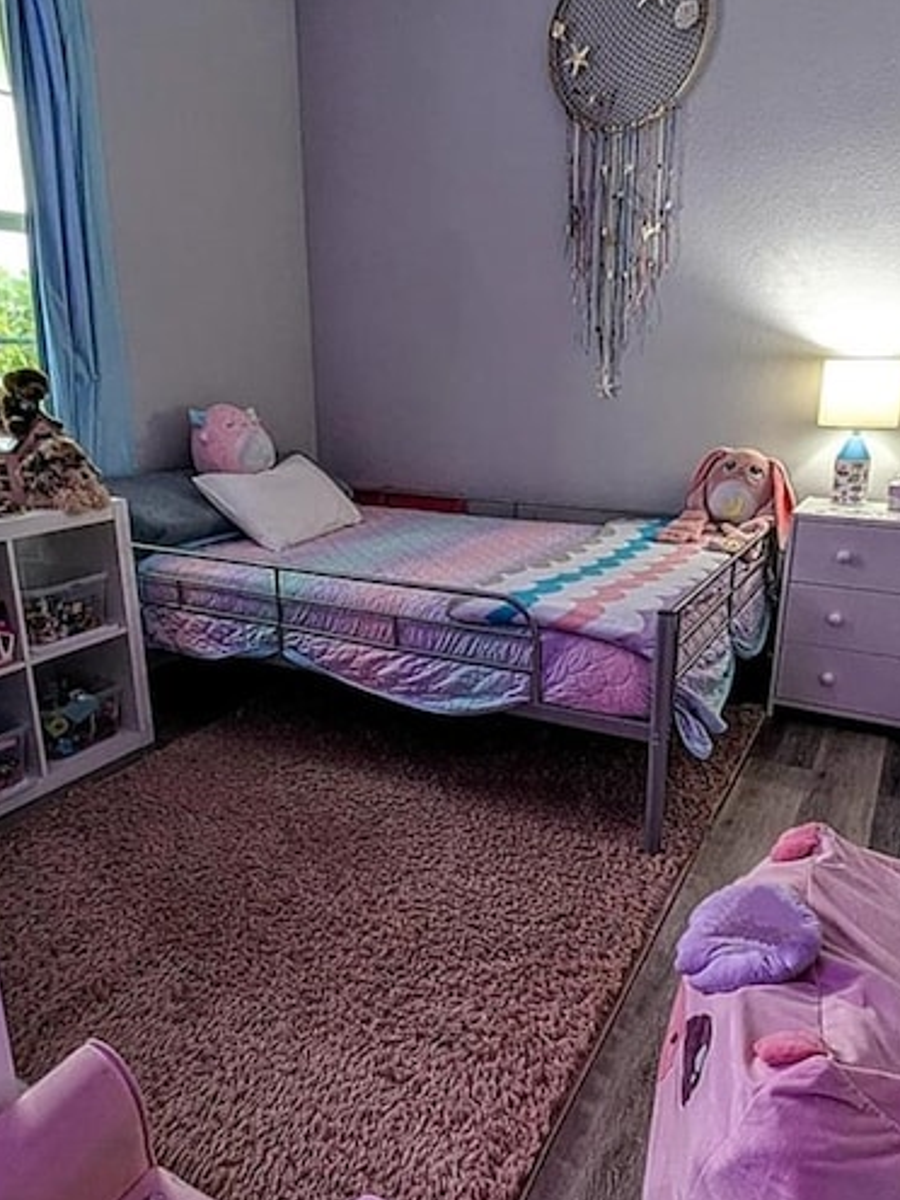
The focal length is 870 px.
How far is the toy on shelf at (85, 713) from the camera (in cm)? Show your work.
Edge pixels: (65, 676), (65, 760)
True span ≈ 25.9 cm
Span in the image = 760 − 676 = 84 px
Depth = focal length × true span / span in the image = 870 × 25.9 / 84 = 268.2 cm
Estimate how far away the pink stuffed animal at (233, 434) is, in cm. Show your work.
Edge pixels: (188, 443), (274, 443)
True span ≈ 32.9 cm
Span in the image = 274 − 188 = 86 px
Depth = focal length × true span / span in the image = 870 × 32.9 / 86 = 332.8 cm
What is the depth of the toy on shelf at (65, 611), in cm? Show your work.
Edge pixels: (24, 622), (107, 600)
True span ≈ 26.1 cm
Span in the image = √((107 − 24)² + (622 − 600)²) = 86 px
Depth = focal length × true span / span in the image = 870 × 26.1 / 86 = 264.0 cm
